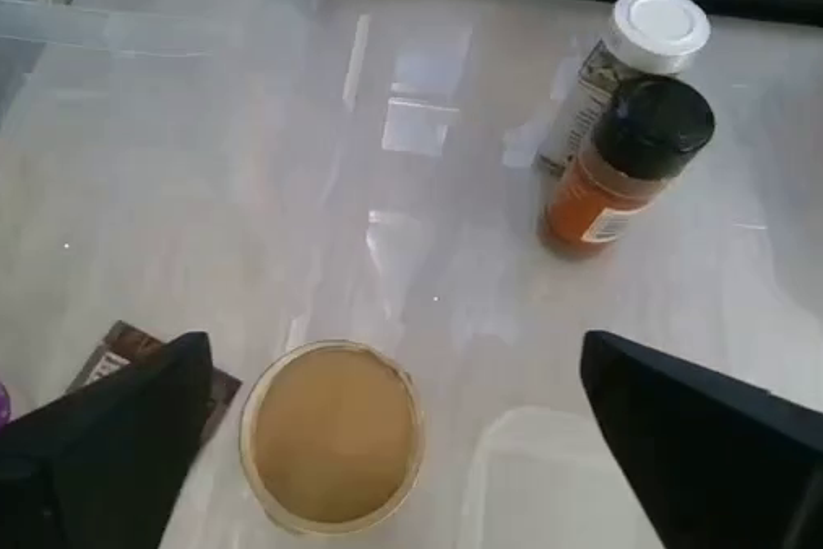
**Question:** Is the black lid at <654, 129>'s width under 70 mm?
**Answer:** Yes

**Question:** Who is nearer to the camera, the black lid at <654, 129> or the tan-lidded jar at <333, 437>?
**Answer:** The tan-lidded jar sits closer.

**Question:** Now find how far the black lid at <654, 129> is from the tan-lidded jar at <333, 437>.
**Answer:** ~18.6 cm

